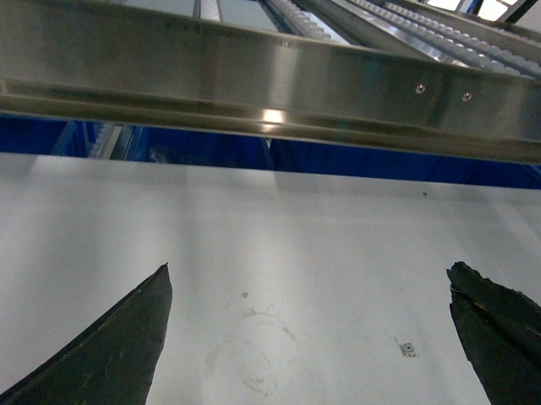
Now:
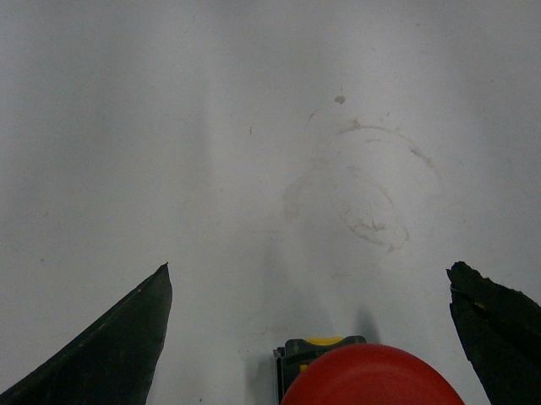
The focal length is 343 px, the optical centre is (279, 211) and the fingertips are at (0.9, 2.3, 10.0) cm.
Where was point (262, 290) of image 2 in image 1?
out of view
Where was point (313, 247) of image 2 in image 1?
[220, 394]
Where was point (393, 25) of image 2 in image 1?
[280, 245]
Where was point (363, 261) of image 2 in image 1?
[249, 403]
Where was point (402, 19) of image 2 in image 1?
[286, 241]
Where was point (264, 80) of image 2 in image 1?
[201, 281]
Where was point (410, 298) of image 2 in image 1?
out of view
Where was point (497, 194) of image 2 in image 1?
[329, 357]
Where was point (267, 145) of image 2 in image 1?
[199, 325]
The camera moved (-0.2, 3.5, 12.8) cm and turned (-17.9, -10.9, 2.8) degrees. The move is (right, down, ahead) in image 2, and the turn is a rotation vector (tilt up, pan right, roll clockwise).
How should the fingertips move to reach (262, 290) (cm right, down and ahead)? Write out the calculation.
Same point in image 1: out of view, so can't triangulate
Estimated depth ~ 13.6 cm
Right of the camera = (x - centre x) * depth / focal length = (262 - 279) * 13.6 / 343 = -0.7 cm
Down from the camera = (y - centre y) * depth / focal length = (290 - 211) * 13.6 / 343 = 3.1 cm
From the fingertips = (right, down, depth) - fingertips = (-0.7, 3.1, 13.6) - (0.9, 2.3, 10.0) = (-1.6, 0.8, 3.6) cm
If I closed now, would that point be between the fingertips? no
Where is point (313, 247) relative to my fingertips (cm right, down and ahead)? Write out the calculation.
Same point in image 1: (220, 394)
Lens distortion: small, but the shift is too small to rely on once the turn is undone
Estimated depth ~ 14.4 cm
Right of the camera = (x - centre x) * depth / focal length = (313 - 279) * 14.4 / 343 = 1.4 cm
Down from the camera = (y - centre y) * depth / focal length = (247 - 211) * 14.4 / 343 = 1.5 cm
From the fingertips = (right, down, depth) - fingertips = (1.4, 1.5, 14.4) - (0.9, 2.3, 10.0) = (0.5, -0.8, 4.4) cm
If I closed now, would that point be between the fingertips? no
